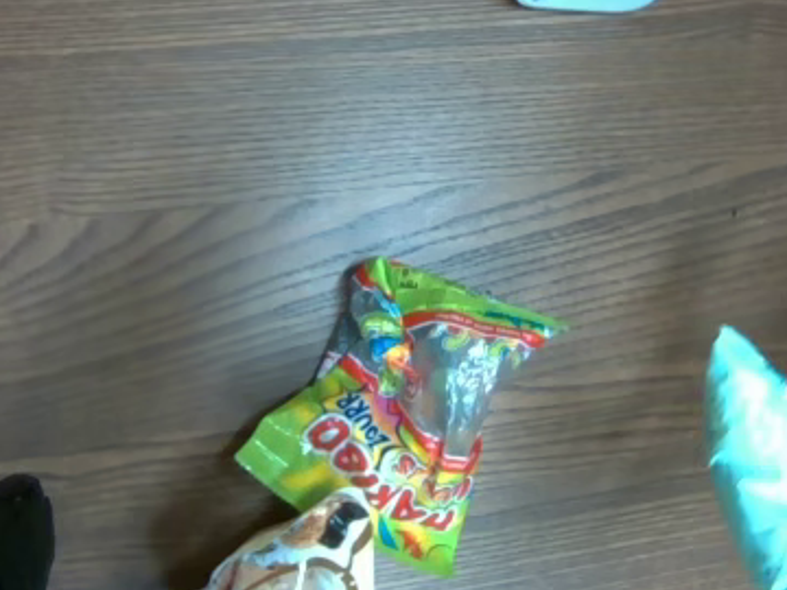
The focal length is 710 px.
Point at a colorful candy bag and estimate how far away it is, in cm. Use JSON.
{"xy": [377, 431], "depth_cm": 36.7}
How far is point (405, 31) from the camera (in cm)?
42.0
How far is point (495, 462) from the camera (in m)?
0.420
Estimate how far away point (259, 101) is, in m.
0.402
